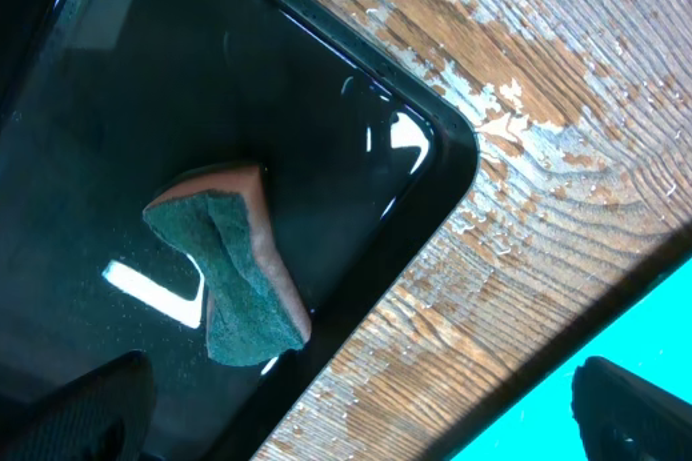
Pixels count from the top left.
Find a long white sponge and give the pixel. not found
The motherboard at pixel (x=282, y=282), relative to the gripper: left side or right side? no motherboard in view
Which side would I find the sponge at pixel (x=238, y=281) on relative to my fingers, left or right? left
